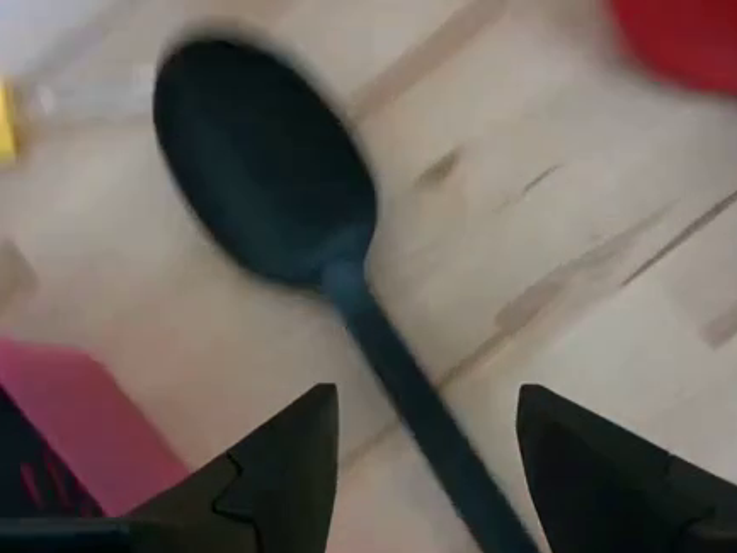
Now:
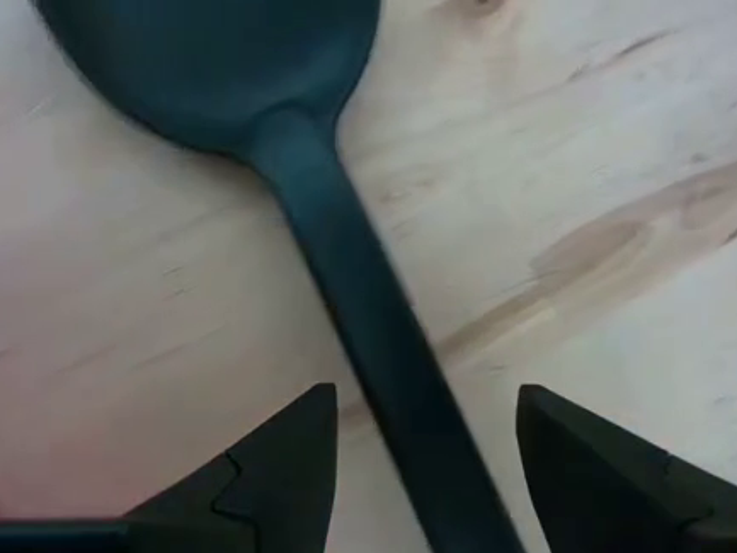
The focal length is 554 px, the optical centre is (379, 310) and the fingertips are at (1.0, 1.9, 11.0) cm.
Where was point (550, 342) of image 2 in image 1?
[517, 364]
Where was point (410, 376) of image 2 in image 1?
[422, 399]
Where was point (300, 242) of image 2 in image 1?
[355, 336]
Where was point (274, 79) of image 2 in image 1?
[325, 242]
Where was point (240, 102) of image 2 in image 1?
[308, 259]
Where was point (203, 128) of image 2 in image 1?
[289, 270]
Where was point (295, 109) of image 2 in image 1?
[338, 257]
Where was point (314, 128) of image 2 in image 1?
[351, 265]
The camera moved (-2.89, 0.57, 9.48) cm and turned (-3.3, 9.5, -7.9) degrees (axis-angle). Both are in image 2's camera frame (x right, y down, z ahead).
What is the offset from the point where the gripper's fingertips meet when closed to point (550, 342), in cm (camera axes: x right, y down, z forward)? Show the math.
Match in image 1: (517, 364)
Lens distortion: small
Corrected for the turn = (517, 364) rotated by (3.3, -9.5, 7.9) degrees = (416, 343)
Parallax in x = 416 - 550 = -134 px
Pixels from centre = 416 - 379 = 37 px
Depth = (focal length · move right - pixels from centre · move ahead) / parallax = (554 · (-2.89) - 37 · 9.48) / (-134) = (-1601.06 - 350.76) / (-134) = -1951.82 / (-134) = 14.6 cm
Right of the camera = (x - centre x) · depth / focal length = (550 - 379) · 14.6 / 554 = 4.5 cm
Down from the camera = (y - centre y) · depth / focal length = (342 - 310) · 14.6 / 554 = 0.8 cm
From the fingertips = (right, down, depth) - fingertips = (4.5, 0.8, 14.6) - (1.0, 1.9, 11.0) = (3.5, -1.1, 3.6) cm
Between the fingers? no
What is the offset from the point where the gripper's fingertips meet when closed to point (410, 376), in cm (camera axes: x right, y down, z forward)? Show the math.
Match in image 1: (422, 399)
Lens distortion: small
Corrected for the turn = (422, 399) rotated by (3.3, -9.5, 7.9) degrees = (320, 365)
Parallax in x = 320 - 410 = -90 px
Pixels from centre = 320 - 379 = -59 px
Depth = (focal length · move right - pixels from centre · move ahead) / parallax = (554 · (-2.89) - (-59) · 9.48) / (-90) = (-1601.06 - (-559.32)) / (-90) = -1041.74 / (-90) = 11.6 cm
Right of the camera = (x - centre x) · depth / focal length = (410 - 379) · 11.6 / 554 = 0.6 cm
Down from the camera = (y - centre y) · depth / focal length = (376 - 310) · 11.6 / 554 = 1.4 cm
From the fingertips = (right, down, depth) - fingertips = (0.6, 1.4, 11.6) - (1.0, 1.9, 11.0) = (-0.4, -0.5, 0.6) cm
Between the fingers? maybe
